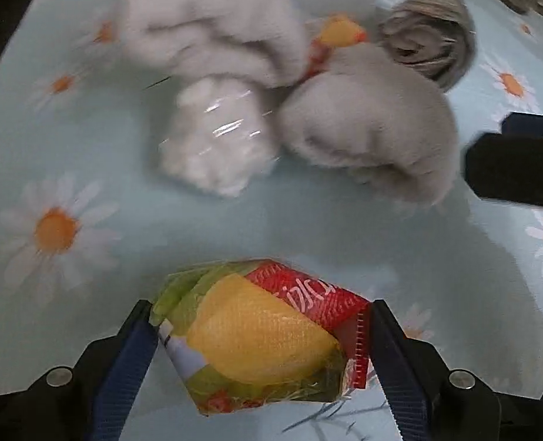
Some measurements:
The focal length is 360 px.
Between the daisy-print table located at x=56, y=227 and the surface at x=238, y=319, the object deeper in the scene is the daisy-print table located at x=56, y=227.
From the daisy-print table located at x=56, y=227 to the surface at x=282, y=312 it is 11.6 cm.
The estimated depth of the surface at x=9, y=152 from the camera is 15.6 cm.
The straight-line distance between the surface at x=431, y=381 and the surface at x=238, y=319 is 5.5 cm.
